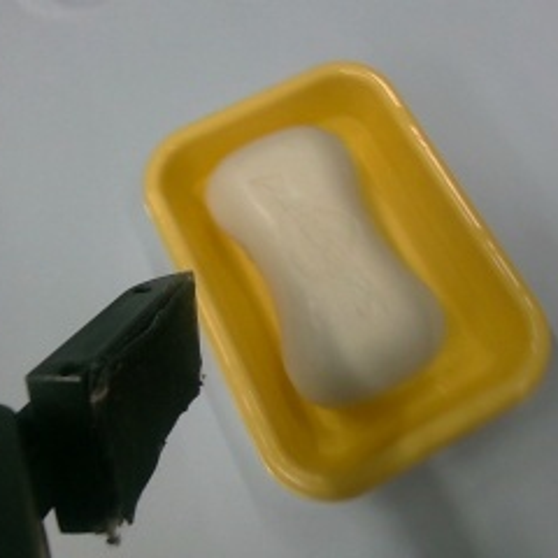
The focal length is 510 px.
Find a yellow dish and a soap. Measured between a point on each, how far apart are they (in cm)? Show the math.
Yellow dish: pixel (333, 449), depth ≈ 15.1 cm
Soap: pixel (361, 322), depth ≈ 14.6 cm
Difference in the image plane ≈ 4.0 cm
Depth difference = 15.1 − 14.6 = 0.5 cm
Distance = √(difference in the image plane² + depth difference²) = √(4.0² + 0.5²) = 4.0 cm
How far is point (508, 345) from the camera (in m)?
0.159
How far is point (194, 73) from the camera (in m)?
0.220
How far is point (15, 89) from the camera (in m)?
0.219
